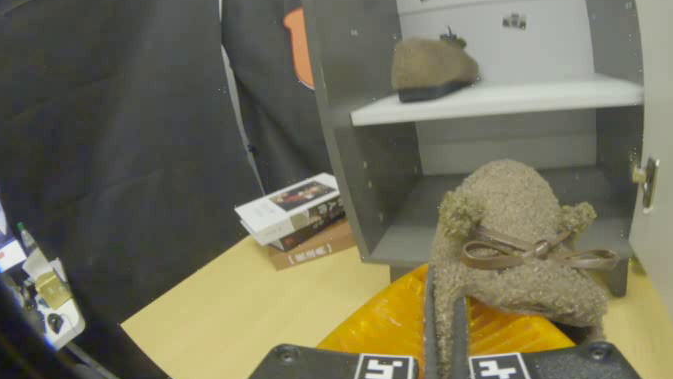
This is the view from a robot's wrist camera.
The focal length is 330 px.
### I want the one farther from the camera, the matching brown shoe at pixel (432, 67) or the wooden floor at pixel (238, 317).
the wooden floor

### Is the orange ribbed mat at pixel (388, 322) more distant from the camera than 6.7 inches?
no

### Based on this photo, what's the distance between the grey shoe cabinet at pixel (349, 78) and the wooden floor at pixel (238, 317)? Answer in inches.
18.6 inches

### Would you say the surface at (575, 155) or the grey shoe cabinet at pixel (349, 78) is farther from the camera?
the surface at (575, 155)

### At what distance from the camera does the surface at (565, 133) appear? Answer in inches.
17.9 inches

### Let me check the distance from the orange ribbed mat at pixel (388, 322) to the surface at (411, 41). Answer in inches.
13.3 inches

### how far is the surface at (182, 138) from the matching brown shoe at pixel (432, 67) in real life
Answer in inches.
34.9 inches

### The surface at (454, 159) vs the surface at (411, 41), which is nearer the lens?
the surface at (411, 41)

